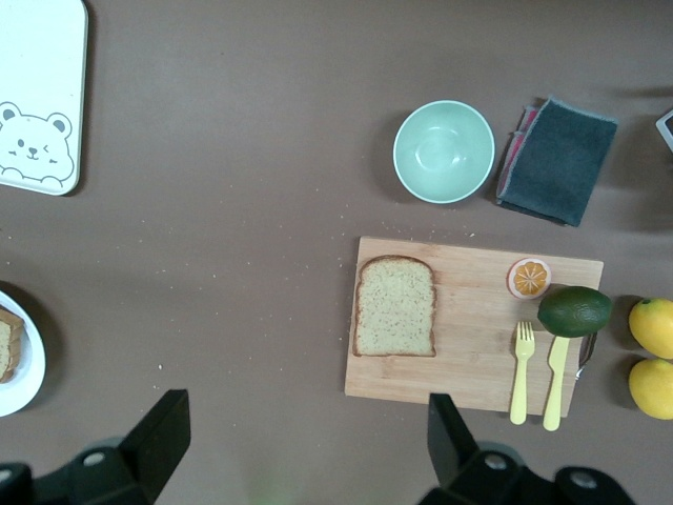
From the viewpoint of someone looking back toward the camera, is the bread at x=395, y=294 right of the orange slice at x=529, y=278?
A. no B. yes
B
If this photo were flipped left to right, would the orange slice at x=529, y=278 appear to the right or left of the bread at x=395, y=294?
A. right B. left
B
